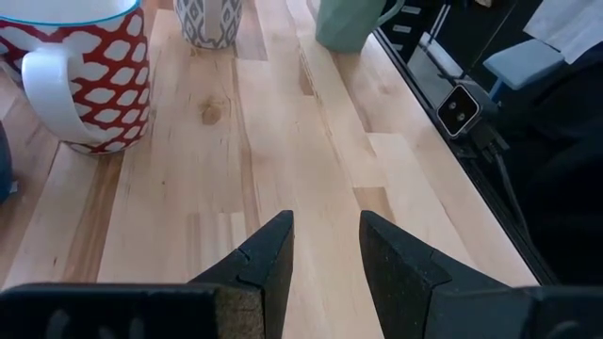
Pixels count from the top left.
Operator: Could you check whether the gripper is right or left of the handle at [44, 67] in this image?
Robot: right
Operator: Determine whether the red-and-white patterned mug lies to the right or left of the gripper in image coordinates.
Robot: left
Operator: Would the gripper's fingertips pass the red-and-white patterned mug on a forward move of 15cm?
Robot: yes
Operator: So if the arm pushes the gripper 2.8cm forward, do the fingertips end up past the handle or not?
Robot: no
